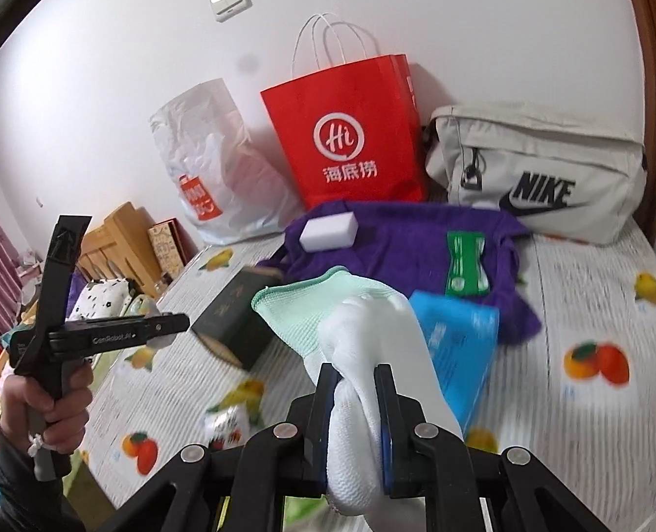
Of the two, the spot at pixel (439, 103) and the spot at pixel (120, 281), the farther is the spot at pixel (120, 281).
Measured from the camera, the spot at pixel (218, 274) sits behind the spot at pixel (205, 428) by twenty-six centimetres.
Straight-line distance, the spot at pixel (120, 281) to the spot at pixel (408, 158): one hundred thirty-four centimetres.
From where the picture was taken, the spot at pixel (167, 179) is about eighty-one centimetres away.
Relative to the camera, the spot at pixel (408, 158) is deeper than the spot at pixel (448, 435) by thirty-eight centimetres.
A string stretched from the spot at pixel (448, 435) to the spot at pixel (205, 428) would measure thirty-two centimetres.
